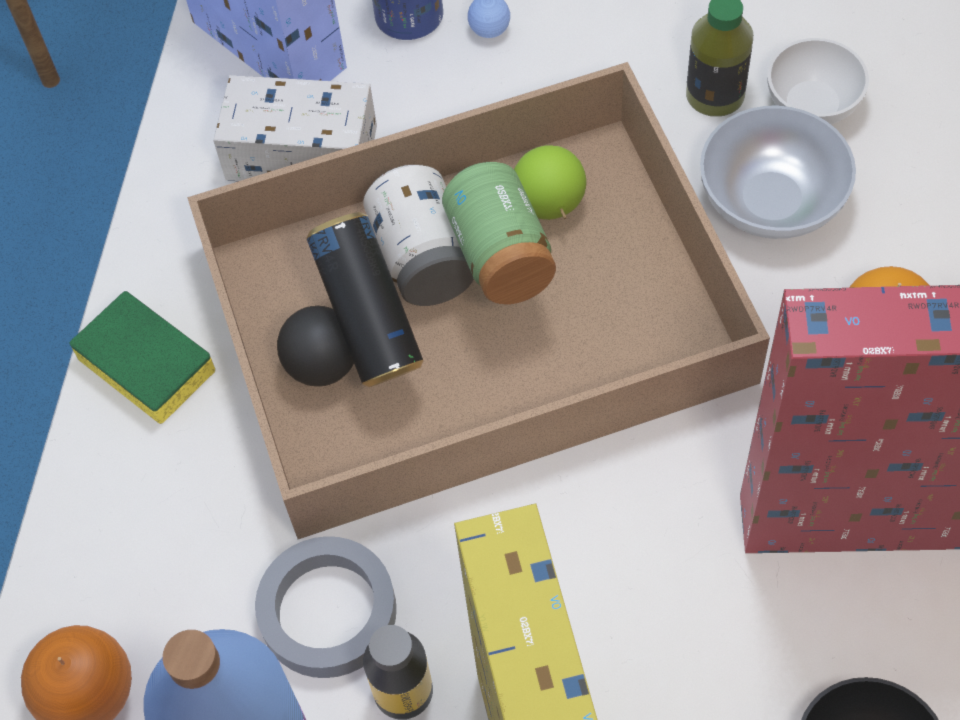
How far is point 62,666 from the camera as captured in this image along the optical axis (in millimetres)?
1171

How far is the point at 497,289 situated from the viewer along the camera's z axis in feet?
4.244

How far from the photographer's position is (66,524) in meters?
1.308

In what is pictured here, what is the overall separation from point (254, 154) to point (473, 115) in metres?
0.198

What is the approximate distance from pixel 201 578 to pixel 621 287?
0.429m

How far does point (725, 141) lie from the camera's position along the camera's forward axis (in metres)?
1.429

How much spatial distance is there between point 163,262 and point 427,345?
0.253m

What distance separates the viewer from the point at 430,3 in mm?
1506

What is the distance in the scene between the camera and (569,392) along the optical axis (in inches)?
52.83

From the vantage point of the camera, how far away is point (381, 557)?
1.281 meters

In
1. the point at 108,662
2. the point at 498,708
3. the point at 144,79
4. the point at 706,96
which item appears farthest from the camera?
the point at 144,79

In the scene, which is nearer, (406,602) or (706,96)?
(406,602)

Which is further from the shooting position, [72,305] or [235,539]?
[72,305]

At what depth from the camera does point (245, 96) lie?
56.65 inches

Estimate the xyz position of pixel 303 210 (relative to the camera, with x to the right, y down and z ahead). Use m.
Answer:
(-0.156, -0.132, 1.429)

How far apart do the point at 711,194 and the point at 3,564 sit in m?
1.153

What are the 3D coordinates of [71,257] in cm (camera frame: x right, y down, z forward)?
(-58.5, -14.7, 232.2)
